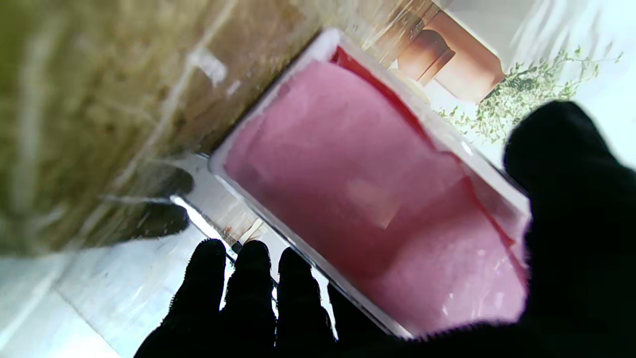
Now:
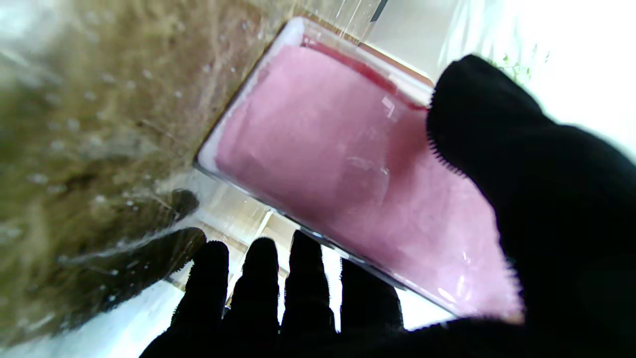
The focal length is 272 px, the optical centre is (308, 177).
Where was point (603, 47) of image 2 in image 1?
out of view
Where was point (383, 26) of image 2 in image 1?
out of view
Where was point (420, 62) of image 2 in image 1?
[493, 39]
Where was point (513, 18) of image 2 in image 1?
[595, 12]
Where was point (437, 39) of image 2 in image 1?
[516, 19]
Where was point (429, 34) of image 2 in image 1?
[509, 12]
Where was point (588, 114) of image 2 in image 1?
out of view
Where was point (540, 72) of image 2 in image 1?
[608, 70]
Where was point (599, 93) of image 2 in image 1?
out of view
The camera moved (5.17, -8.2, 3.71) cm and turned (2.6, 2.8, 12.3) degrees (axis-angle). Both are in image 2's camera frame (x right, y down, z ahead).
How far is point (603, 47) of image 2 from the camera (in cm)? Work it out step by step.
Match in image 1: out of view, so can't triangulate
Estimated depth ≈ 38.2 cm
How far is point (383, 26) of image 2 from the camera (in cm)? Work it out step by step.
Match in image 1: out of view, so can't triangulate
Estimated depth ≈ 42.4 cm
